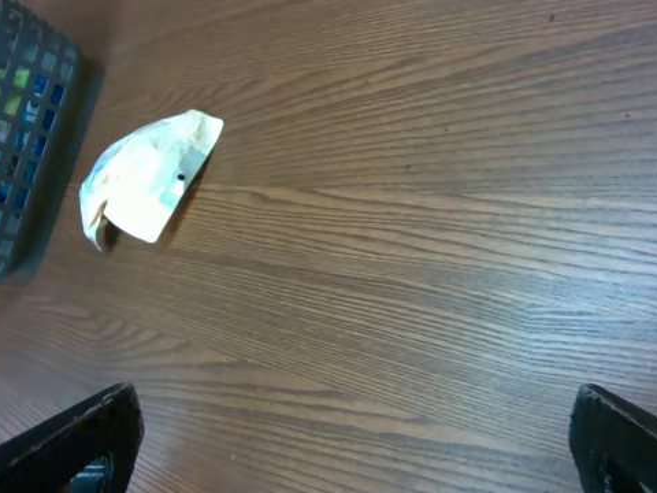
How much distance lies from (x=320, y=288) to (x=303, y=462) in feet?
0.458

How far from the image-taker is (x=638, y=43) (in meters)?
0.281

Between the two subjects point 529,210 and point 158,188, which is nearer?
point 529,210

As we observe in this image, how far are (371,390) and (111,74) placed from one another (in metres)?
0.600

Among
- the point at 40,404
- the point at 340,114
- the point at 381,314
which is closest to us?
the point at 381,314

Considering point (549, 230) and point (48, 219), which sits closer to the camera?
point (549, 230)

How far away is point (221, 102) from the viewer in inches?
20.01

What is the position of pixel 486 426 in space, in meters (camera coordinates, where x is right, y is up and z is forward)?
(0.104, -0.118, 0.285)

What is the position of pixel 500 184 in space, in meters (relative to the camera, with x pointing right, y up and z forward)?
(0.124, 0.045, 0.313)

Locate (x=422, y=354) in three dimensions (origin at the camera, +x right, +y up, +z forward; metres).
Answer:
(0.069, -0.078, 0.320)

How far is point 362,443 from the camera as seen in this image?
33.1 centimetres

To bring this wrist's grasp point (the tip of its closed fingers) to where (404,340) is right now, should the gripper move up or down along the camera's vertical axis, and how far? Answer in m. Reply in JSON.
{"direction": "down", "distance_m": 0.036}

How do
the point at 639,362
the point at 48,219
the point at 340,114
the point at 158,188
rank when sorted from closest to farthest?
1. the point at 639,362
2. the point at 340,114
3. the point at 158,188
4. the point at 48,219

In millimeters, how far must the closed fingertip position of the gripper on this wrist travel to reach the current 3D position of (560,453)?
231

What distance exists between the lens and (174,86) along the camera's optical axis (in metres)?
0.565

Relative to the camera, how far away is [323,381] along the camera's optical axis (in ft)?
1.182

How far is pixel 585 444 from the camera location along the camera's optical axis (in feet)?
0.283

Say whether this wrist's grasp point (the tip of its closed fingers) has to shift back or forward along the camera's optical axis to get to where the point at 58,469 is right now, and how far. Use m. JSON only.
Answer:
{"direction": "back", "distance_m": 0.022}

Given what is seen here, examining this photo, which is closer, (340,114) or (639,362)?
(639,362)

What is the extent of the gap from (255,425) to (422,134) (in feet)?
0.932

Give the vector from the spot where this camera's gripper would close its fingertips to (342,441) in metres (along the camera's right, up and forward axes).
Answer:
(0.006, -0.115, 0.245)

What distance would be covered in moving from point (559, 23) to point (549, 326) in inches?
8.63

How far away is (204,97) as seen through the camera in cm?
52.6

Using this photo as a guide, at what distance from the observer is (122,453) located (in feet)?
0.298

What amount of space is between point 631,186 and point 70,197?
0.675 m

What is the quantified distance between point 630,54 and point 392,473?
33.1cm

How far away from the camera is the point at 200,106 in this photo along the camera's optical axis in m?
0.528
